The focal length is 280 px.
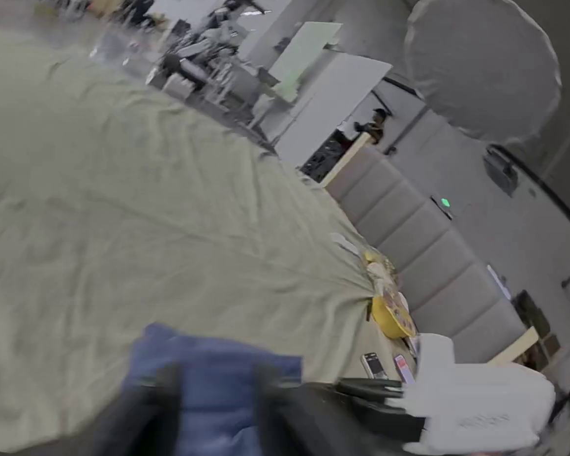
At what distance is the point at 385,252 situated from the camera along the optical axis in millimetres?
1152

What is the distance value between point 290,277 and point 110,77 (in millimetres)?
782

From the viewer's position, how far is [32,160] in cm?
25.5

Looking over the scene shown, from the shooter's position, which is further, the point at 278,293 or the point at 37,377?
the point at 278,293

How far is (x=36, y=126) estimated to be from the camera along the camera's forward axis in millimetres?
299

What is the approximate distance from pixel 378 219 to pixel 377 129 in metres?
3.723

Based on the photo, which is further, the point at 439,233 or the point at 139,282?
the point at 439,233

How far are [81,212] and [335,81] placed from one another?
365.2 centimetres

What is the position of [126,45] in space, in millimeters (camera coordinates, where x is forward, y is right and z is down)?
(3538, -2452, -3168)

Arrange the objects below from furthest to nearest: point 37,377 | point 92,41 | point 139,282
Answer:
1. point 92,41
2. point 139,282
3. point 37,377

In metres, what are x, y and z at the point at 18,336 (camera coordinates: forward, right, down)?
(0.134, -0.199, 0.084)

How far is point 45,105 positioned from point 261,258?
0.506 metres

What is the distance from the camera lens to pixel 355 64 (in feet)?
10.163

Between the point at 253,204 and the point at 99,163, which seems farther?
the point at 253,204

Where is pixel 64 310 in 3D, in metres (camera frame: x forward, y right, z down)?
(0.182, -0.188, 0.072)

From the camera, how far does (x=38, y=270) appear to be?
18.3cm

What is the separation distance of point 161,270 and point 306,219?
61.5cm

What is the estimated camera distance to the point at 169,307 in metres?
0.279

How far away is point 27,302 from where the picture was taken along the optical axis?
0.157m

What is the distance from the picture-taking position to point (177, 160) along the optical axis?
1.801 ft

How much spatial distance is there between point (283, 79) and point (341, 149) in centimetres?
138.2

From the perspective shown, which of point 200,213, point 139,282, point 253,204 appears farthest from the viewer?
point 253,204

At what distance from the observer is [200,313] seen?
12.16 inches
